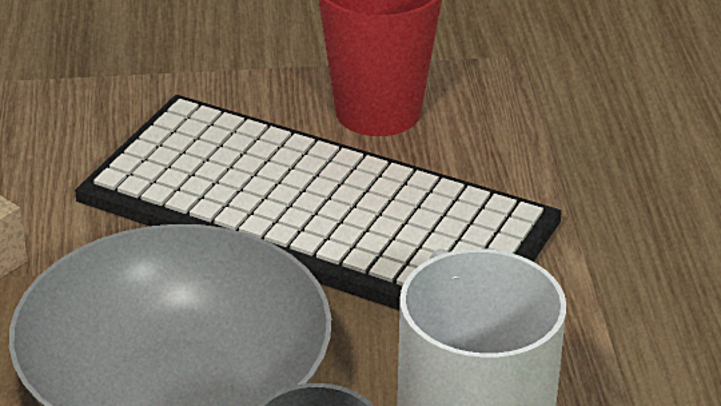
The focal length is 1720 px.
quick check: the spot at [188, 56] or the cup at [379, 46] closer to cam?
The cup at [379, 46]

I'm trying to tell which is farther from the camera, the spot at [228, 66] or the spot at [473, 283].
The spot at [228, 66]

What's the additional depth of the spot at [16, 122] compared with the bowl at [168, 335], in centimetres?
18.9 cm

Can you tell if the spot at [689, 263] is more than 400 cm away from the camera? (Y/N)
N

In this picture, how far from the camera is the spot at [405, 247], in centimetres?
110.5 cm

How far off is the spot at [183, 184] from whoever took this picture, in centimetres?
115.6 cm

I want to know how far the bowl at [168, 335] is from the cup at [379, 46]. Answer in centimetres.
25.9 cm

